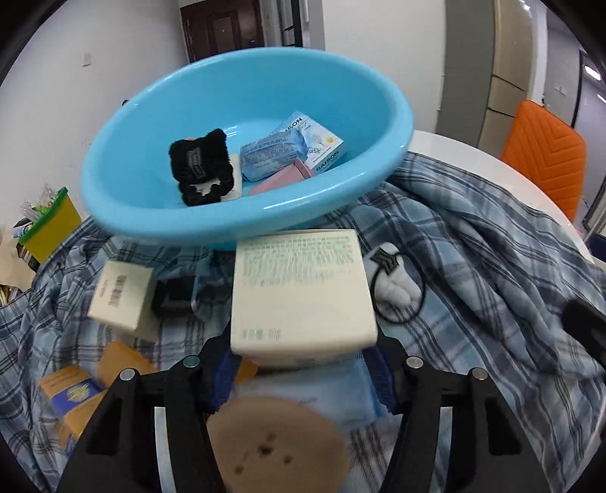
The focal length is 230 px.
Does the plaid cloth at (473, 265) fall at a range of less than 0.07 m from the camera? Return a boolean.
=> False
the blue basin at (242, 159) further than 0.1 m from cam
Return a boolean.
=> True
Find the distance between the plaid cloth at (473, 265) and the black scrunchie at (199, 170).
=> Approx. 0.277 m.
